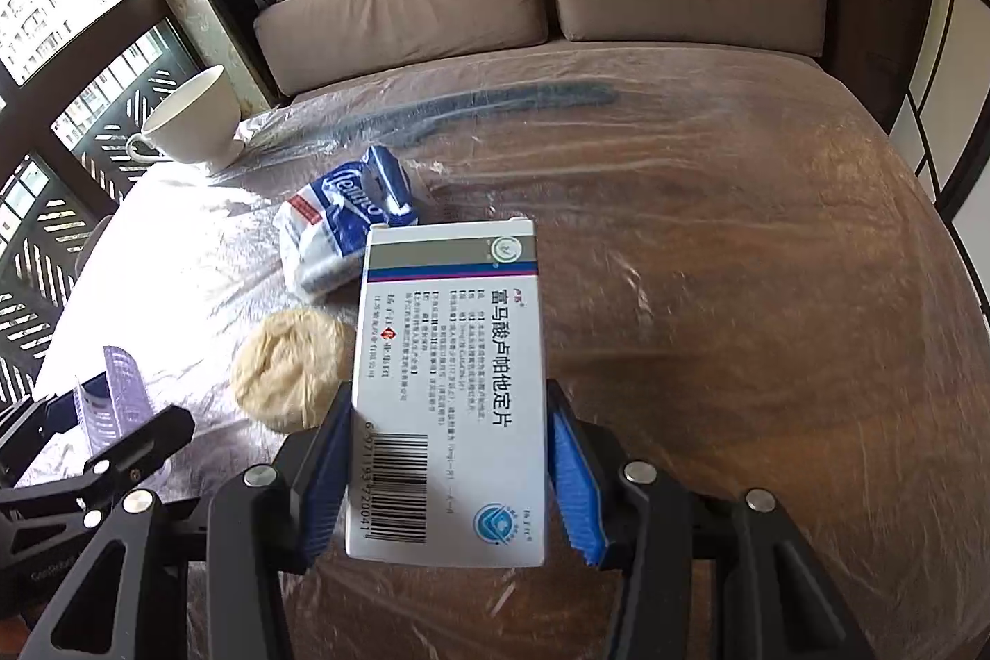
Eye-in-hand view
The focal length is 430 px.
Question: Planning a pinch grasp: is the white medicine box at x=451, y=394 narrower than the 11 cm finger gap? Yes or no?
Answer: yes

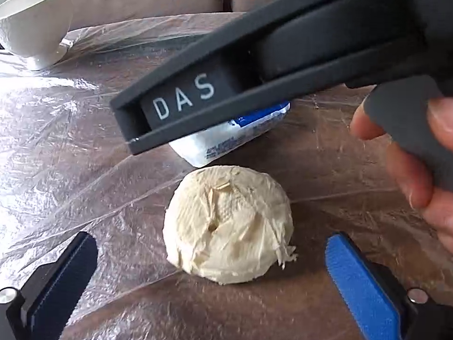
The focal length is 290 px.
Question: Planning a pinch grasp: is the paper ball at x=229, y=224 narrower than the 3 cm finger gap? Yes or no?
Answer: no

